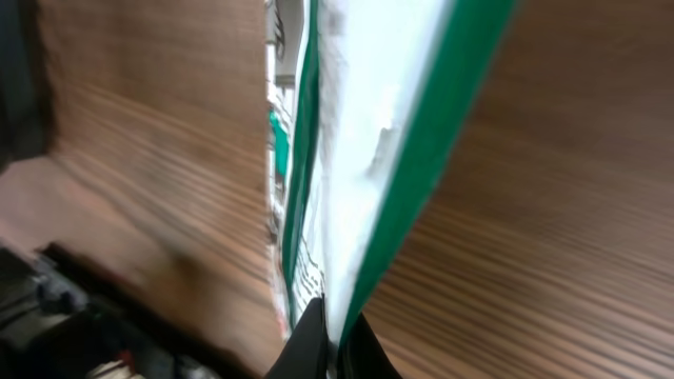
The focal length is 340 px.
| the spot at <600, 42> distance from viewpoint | 14 centimeters |
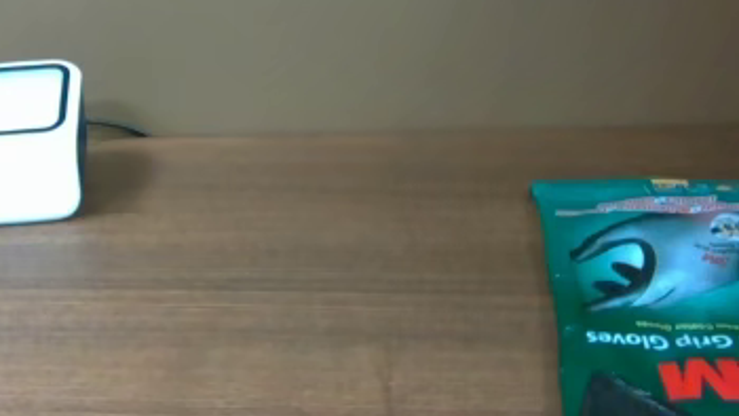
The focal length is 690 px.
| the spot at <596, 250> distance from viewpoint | 47 centimeters |
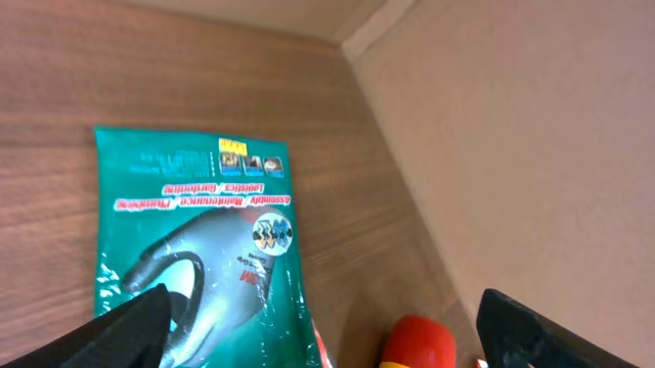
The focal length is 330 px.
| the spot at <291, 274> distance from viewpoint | 26 centimeters |
